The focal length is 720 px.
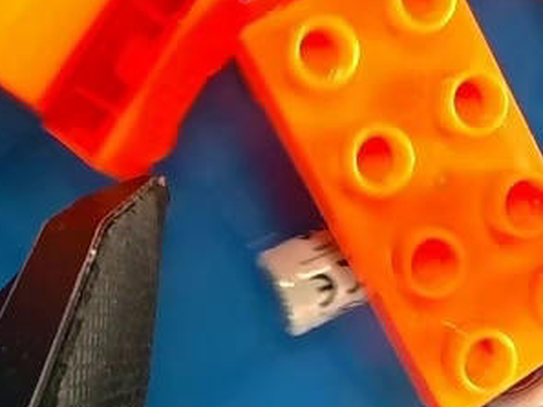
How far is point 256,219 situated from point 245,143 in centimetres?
1.3

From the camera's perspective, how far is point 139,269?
0.291ft

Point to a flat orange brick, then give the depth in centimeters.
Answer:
(428, 166), 10.7 centimeters

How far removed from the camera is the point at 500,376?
11.0cm

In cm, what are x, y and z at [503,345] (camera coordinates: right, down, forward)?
(3.4, 2.1, 10.9)

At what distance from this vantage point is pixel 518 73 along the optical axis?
0.423 feet

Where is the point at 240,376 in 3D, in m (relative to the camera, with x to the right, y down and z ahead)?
(-0.005, 0.028, 0.118)

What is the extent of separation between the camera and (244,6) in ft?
0.35

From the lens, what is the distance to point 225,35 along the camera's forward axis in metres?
0.11

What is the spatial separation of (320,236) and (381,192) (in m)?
0.02

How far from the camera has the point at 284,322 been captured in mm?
118

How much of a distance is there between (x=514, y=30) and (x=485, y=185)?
3.7 centimetres

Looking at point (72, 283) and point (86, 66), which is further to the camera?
point (86, 66)

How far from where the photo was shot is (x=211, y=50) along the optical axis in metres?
0.11

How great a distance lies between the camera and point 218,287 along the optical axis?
0.12 metres

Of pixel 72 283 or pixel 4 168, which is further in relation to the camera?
pixel 4 168

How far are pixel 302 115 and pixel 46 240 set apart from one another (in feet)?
0.14
